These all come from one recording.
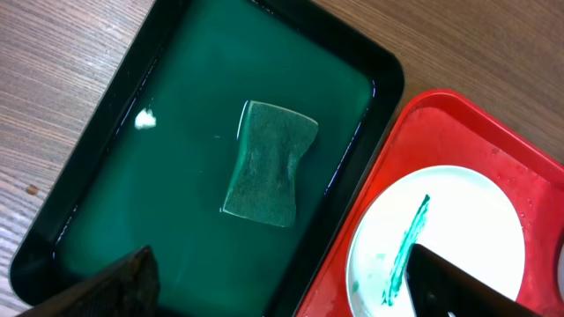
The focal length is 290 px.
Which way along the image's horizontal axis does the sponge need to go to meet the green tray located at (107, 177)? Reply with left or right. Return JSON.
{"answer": "left"}
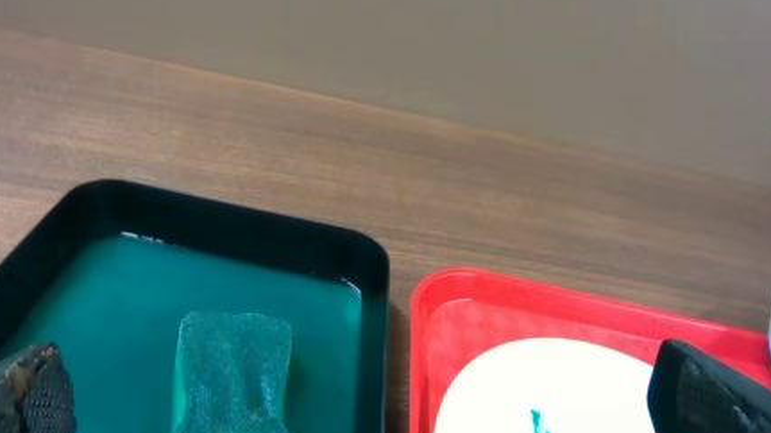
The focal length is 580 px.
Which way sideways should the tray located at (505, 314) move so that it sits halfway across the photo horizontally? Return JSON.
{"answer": "left"}
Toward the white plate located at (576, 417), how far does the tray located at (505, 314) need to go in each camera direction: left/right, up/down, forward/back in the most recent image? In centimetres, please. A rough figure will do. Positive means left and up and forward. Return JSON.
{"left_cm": -2, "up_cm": -4, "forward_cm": -7}
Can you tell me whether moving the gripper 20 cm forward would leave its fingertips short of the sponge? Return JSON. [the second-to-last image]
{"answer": false}
